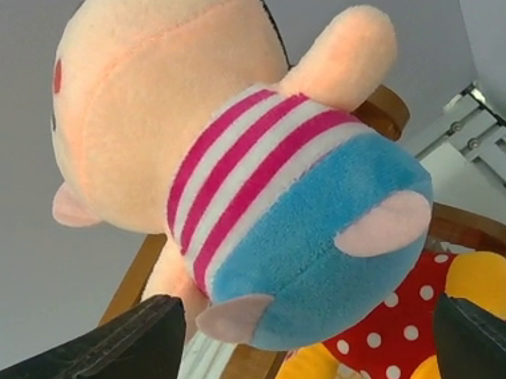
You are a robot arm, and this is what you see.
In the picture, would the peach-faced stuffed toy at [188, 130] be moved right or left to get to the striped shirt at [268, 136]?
Right
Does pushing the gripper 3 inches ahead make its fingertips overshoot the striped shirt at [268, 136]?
Yes
